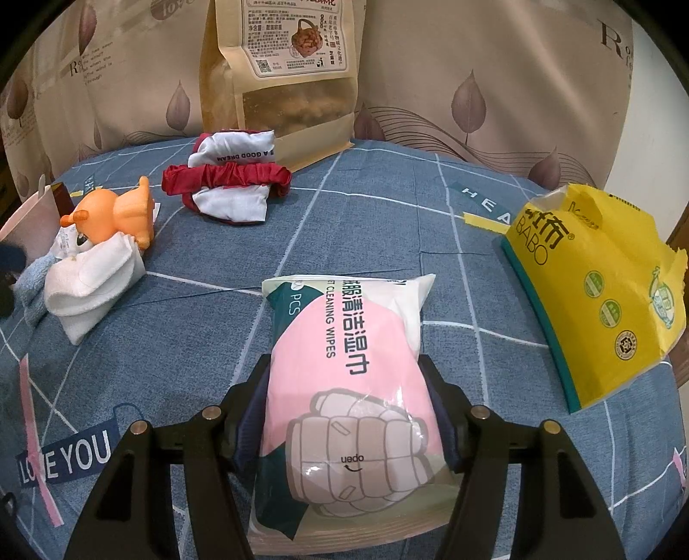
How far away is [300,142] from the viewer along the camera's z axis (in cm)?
23.3

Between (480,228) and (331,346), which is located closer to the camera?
(331,346)

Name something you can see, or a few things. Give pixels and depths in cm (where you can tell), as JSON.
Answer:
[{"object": "yellow tissue pack", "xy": [594, 298]}, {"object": "brown snack bag", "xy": [285, 73], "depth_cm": 17.3}, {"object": "towel", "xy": [92, 284]}]

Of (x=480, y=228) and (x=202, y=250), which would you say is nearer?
(x=202, y=250)

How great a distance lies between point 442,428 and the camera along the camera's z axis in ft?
0.23

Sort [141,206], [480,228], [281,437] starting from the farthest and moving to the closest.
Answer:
[480,228]
[141,206]
[281,437]

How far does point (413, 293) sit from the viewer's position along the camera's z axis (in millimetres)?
108

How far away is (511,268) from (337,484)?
0.20m

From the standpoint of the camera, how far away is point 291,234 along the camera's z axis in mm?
184

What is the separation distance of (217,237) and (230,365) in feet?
0.34

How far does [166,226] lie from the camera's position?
0.616 ft

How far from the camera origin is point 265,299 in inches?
5.79

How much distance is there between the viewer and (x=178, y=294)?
144 millimetres

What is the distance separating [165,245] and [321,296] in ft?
0.50

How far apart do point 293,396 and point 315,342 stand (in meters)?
0.02

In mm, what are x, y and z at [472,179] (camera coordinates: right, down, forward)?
(157, -138, 275)

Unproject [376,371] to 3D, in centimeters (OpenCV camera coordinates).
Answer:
(1.1, 2.6, 8.4)

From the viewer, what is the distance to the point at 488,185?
27.1cm
